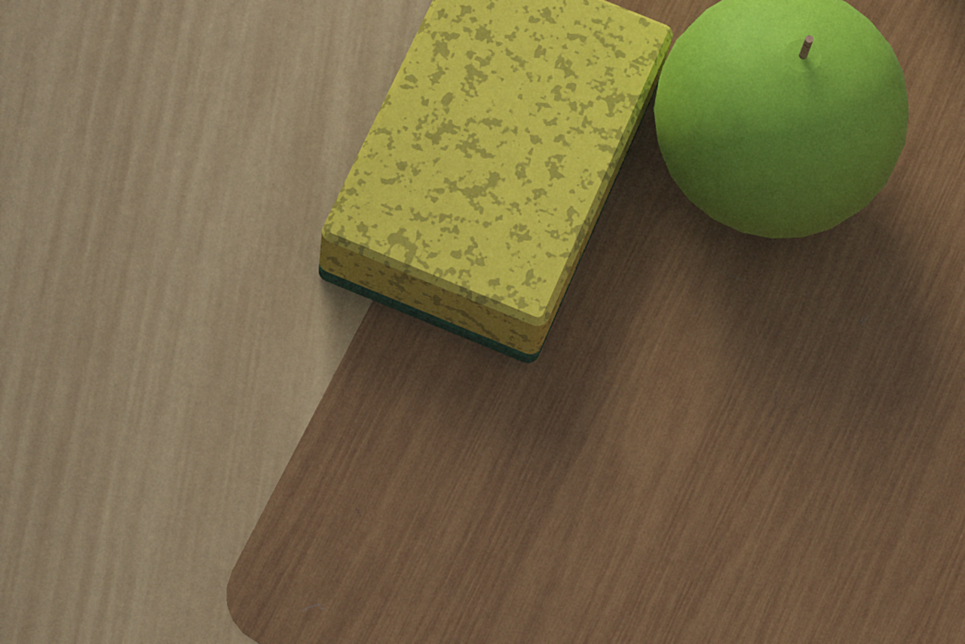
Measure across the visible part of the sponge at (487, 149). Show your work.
Physical size ≈ 7.4 cm
Endpoints: (383, 103), (605, 201)
Size in pixels = √((605 - 383)² + (201 - 103)²) = 243 px
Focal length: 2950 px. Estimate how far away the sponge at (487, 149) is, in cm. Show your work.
Depth = focal length × physical size / size in pixels = 2950 × 7.4 / 243 = 89.8 cm
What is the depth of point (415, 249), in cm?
88.2
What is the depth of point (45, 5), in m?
0.941
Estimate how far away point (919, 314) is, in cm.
92.3
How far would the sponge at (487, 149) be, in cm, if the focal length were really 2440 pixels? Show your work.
Depth = focal length × physical size / size in pixels = 2440 × 7.4 / 243 = 74.3 cm
